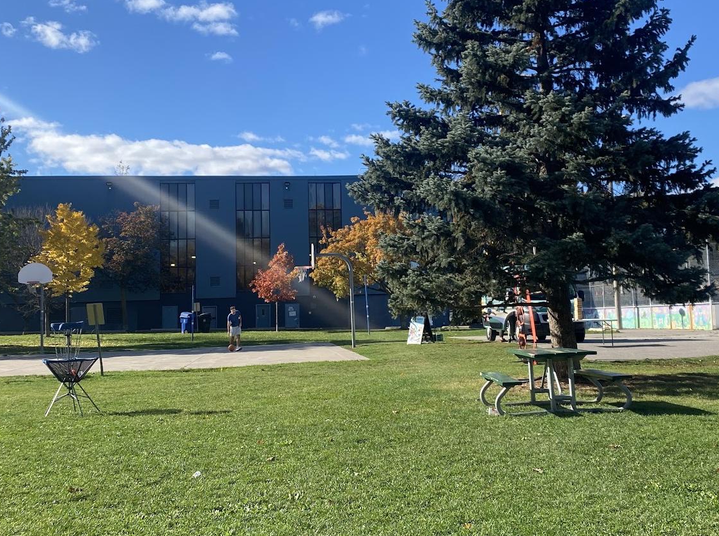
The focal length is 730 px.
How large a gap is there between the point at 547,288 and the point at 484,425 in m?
3.81

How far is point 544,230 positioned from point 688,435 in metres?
4.59

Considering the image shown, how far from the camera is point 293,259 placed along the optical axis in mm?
60623

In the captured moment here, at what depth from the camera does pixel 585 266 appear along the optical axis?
1157 cm

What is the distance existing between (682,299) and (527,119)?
3616 millimetres

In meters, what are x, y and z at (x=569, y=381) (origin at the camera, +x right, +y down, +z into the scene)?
(2.74, 1.48, 9.55)

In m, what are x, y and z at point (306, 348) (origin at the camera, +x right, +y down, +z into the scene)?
(-1.91, 2.90, 26.86)

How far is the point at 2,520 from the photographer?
5.06 m

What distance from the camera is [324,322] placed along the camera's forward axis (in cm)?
6153

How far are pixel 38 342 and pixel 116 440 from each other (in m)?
32.1

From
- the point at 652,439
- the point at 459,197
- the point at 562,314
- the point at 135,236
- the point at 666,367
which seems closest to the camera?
the point at 652,439

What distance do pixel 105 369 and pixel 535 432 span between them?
14.4m

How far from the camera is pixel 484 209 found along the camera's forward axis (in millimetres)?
10524

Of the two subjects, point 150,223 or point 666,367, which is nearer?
point 666,367

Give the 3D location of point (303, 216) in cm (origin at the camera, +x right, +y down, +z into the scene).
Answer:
(-474, -445, 6290)

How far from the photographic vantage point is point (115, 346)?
3179 centimetres

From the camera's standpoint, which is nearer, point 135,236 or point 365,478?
point 365,478

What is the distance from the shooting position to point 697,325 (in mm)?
34128

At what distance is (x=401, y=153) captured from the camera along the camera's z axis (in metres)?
12.1

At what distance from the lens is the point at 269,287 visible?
55794mm

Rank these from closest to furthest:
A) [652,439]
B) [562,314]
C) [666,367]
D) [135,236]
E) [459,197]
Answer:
[652,439], [459,197], [562,314], [666,367], [135,236]

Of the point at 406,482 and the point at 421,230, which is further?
the point at 421,230

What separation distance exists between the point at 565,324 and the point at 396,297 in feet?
9.40
